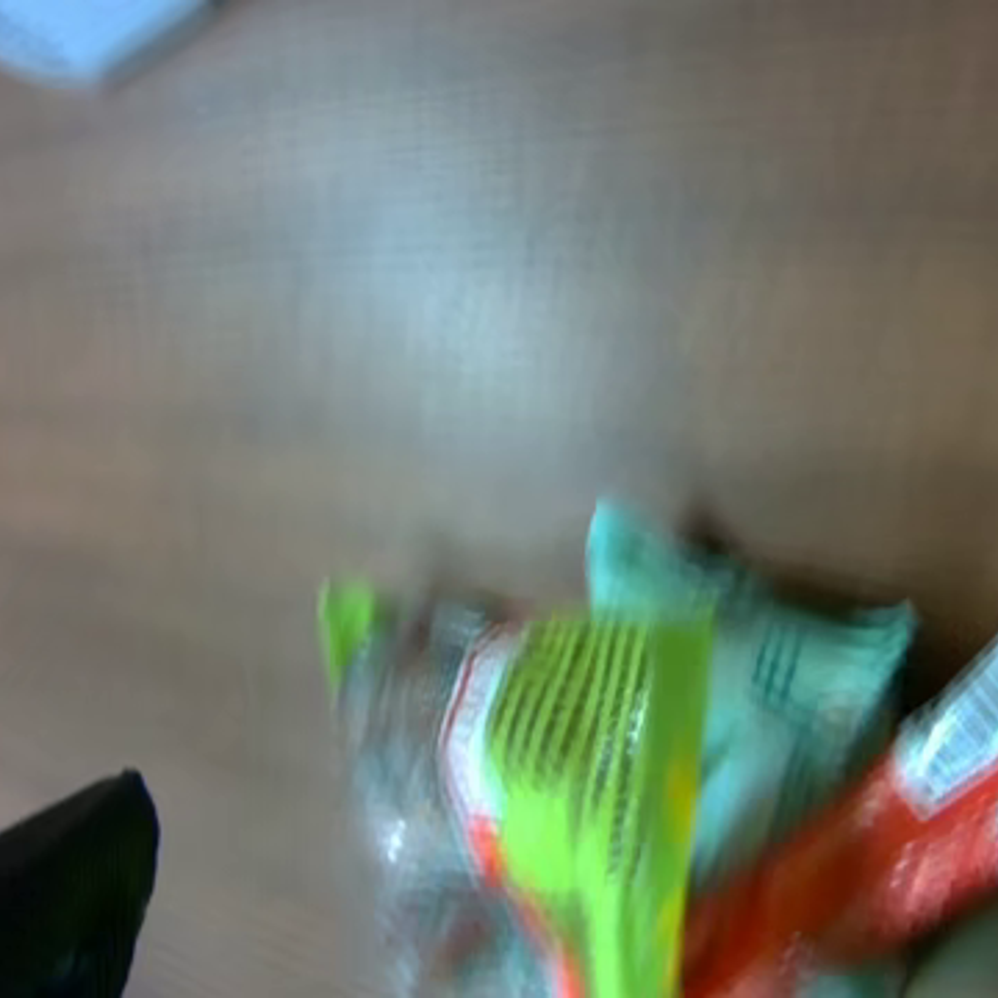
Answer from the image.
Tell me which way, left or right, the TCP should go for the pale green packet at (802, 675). right
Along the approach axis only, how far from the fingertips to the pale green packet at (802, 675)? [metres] approximately 0.084 m
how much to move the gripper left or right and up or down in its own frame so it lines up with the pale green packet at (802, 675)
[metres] right by 0.045 m, down by 0.041 m
